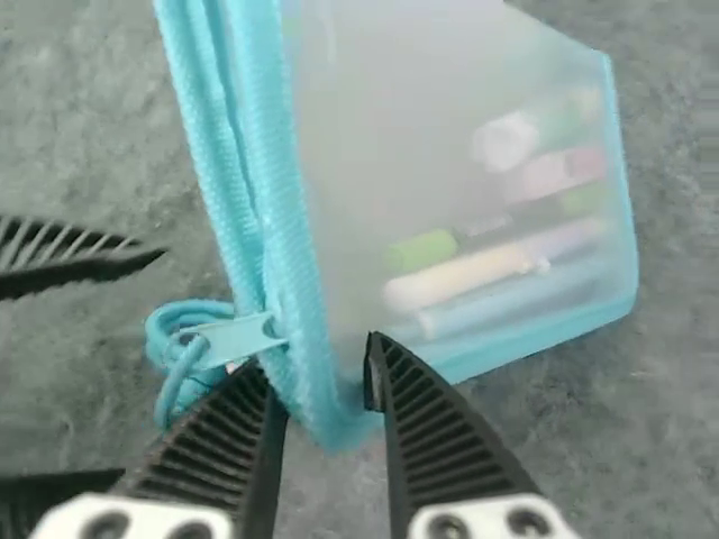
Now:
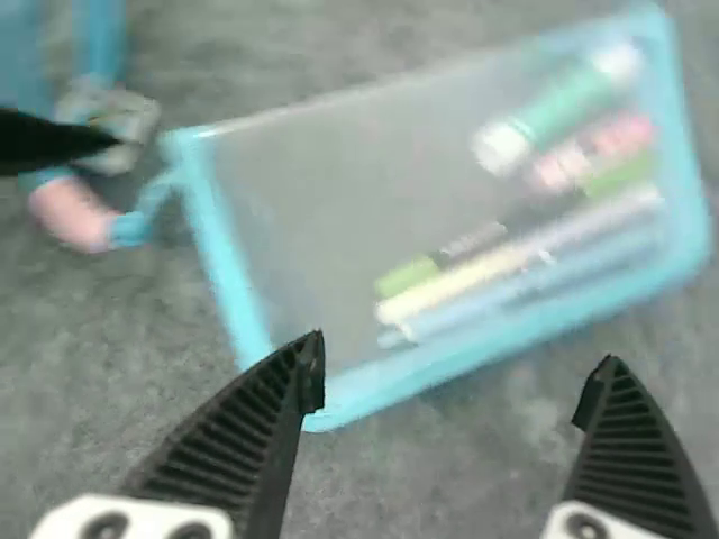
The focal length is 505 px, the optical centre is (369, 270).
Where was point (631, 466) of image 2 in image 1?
on the gripper
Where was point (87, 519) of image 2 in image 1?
on the gripper
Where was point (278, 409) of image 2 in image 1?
on the gripper
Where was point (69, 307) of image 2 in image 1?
hidden
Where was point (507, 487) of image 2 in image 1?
out of view
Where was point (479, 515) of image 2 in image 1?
out of view
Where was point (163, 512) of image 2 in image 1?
on the gripper
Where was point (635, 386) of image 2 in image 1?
on the gripper
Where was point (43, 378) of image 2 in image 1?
out of view
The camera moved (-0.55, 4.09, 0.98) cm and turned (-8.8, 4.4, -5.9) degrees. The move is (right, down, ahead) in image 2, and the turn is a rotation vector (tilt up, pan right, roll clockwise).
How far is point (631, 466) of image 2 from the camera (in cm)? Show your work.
In image 1: it moves with the camera, so can't triangulate
Estimated depth ≈ 8.6 cm
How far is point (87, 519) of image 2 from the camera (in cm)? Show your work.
In image 1: it moves with the camera, so can't triangulate
Estimated depth ≈ 7.1 cm
